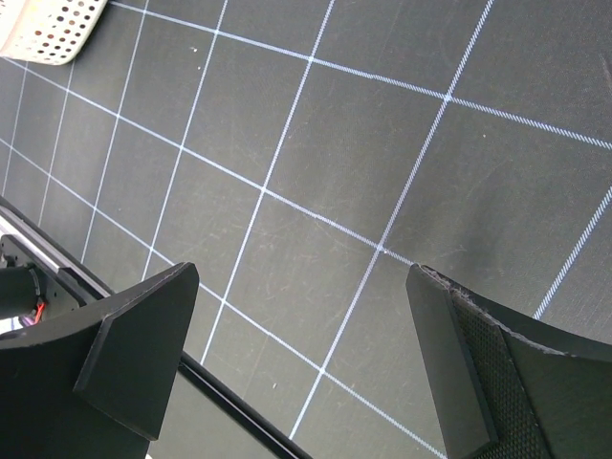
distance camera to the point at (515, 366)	3.0 in.
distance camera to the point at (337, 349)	11.2 in.
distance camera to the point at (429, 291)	5.1 in.
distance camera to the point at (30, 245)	19.3 in.
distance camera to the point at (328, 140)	11.1 in.
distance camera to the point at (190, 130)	13.8 in.
